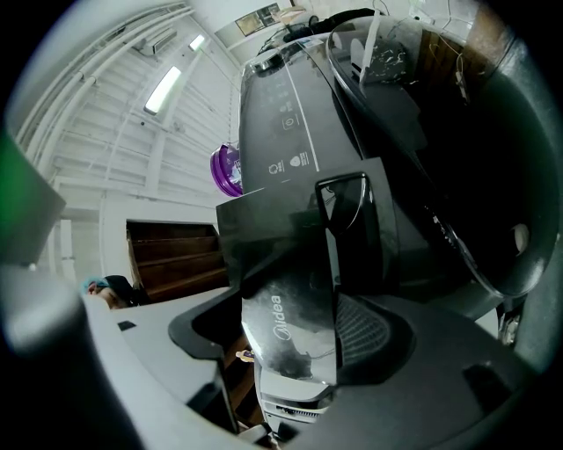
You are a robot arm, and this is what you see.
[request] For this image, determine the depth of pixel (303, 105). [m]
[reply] 0.122 m.
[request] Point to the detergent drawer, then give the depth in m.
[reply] (299, 302), 0.076 m
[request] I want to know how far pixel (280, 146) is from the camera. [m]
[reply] 0.132 m.
